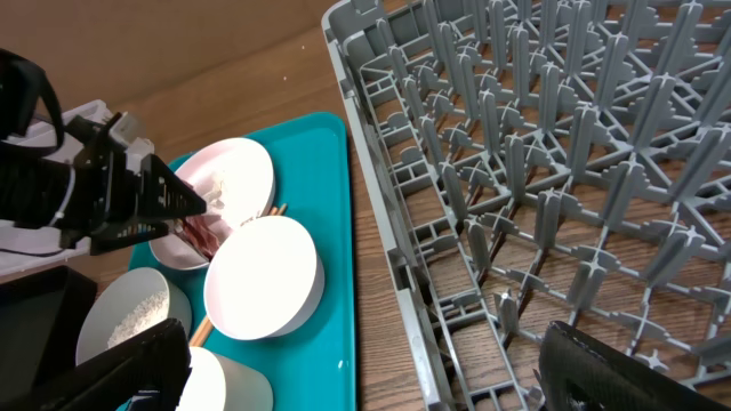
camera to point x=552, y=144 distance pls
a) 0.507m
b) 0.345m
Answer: b)
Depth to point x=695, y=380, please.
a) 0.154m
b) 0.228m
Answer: b)
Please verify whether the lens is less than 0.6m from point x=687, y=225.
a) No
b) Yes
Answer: b)
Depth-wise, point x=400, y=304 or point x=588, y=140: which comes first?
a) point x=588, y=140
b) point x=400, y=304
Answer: b)
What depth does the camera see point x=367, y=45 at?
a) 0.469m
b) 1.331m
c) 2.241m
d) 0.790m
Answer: a)
